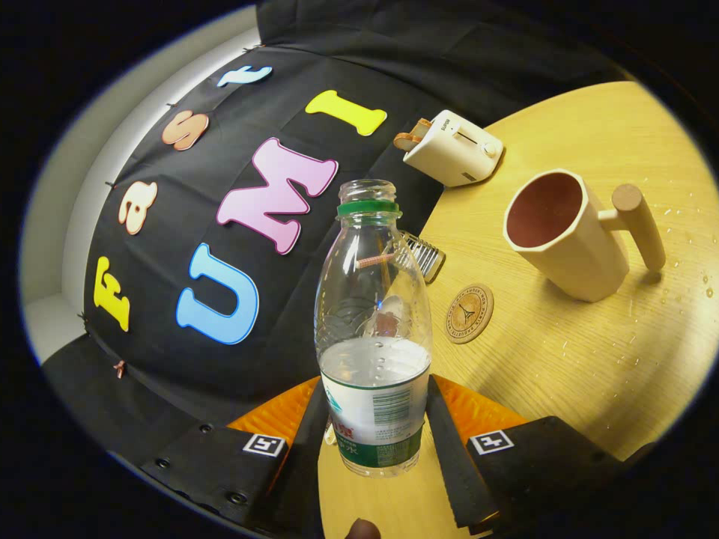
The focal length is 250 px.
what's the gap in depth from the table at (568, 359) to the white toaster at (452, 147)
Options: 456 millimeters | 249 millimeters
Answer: 249 millimeters
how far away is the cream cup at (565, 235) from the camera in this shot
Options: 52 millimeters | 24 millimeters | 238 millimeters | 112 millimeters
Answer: 112 millimeters
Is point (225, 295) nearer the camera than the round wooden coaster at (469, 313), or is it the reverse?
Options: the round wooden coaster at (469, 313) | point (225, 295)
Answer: the round wooden coaster at (469, 313)
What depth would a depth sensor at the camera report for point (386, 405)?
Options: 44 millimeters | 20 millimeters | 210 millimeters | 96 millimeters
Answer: 96 millimeters
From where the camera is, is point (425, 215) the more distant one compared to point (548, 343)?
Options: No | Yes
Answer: Yes
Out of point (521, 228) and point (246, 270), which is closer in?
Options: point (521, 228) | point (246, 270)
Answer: point (521, 228)
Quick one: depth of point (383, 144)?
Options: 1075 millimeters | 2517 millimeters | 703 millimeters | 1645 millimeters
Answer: 703 millimeters
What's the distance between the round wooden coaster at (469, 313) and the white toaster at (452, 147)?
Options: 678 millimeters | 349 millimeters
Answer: 349 millimeters
